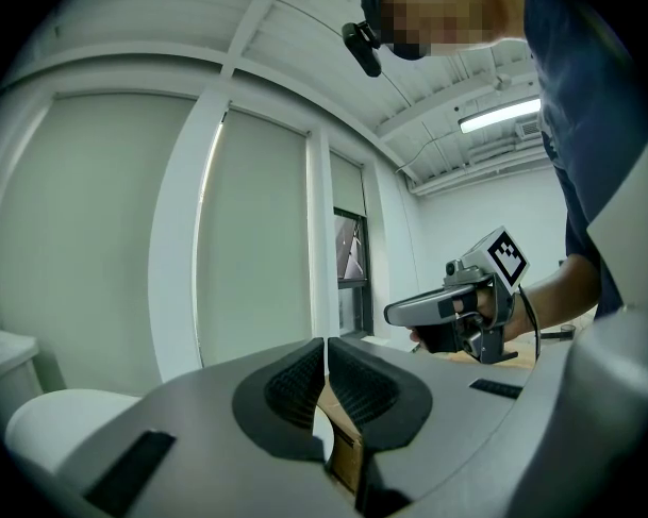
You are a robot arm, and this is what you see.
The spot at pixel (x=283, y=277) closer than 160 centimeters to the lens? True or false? True.
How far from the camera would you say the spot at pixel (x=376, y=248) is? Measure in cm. The spot at pixel (x=376, y=248) lies at roughly 180 centimeters from the camera.
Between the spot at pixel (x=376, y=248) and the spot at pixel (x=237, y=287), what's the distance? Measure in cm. Measured point to point, the spot at pixel (x=376, y=248) and the spot at pixel (x=237, y=287) are 147 centimeters apart.
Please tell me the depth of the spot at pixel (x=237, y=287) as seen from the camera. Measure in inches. Along the camera's viewing axis, the spot at pixel (x=237, y=287) is 36 inches out.
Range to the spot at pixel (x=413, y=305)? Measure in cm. Along the camera's viewing axis, the spot at pixel (x=413, y=305) is 17 centimeters out.
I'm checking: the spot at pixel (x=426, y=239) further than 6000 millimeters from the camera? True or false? False.
